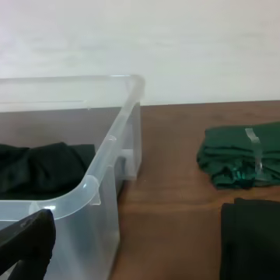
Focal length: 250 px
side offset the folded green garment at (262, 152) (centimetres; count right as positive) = 11.4
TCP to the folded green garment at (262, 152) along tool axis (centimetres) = 23.7
